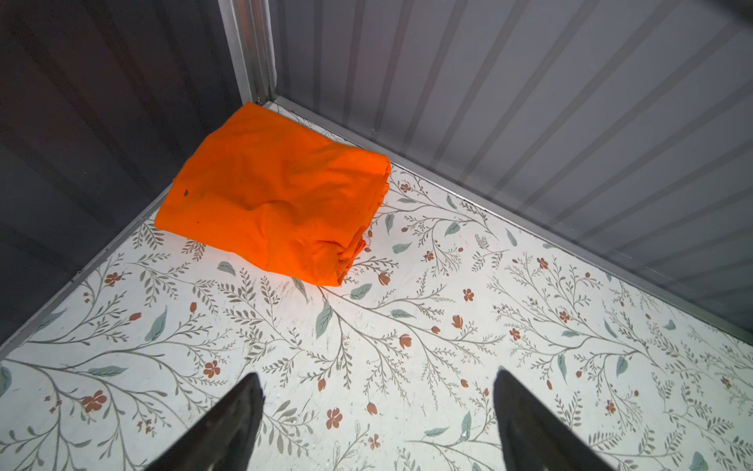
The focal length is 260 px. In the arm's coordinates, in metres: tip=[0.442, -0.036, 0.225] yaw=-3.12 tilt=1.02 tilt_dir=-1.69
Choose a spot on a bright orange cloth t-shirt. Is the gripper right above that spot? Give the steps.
Bright orange cloth t-shirt: pixel (275, 195)
Where the gripper would land: (330, 398)
Error right in the picture ≈ -0.086 m
Error up in the picture ≈ 0.204 m
Picture right, in the arm's axes = (cos(yaw), sin(yaw)) = (cos(-3.12), sin(-3.12)) = (-1.000, -0.022)
Picture up, in the arm's axes = (-sin(yaw), cos(yaw)) = (0.022, -1.000)
Move = error right * picture right + error up * picture up = -0.086 * (-1.000, -0.022) + 0.204 * (0.022, -1.000) = (0.090, -0.202) m
Goal = tip + move = (0.442, -0.036) + (0.090, -0.202) = (0.532, -0.238) m
Length of the move = sqrt(0.090^2 + (-0.202)^2) = 0.221 m
Lined up (within 0.02 m)? 0.221 >= 0.02, so no
